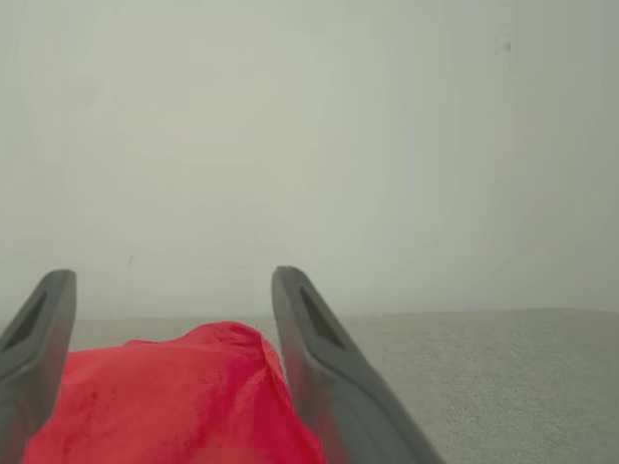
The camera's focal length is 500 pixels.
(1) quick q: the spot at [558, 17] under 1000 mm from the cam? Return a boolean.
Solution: true
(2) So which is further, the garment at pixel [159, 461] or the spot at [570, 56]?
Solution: the spot at [570, 56]
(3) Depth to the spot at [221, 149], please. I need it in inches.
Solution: 20.9 in
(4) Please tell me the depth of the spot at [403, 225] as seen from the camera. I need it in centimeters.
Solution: 58.2 cm
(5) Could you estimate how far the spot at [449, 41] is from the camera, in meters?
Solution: 0.531 m
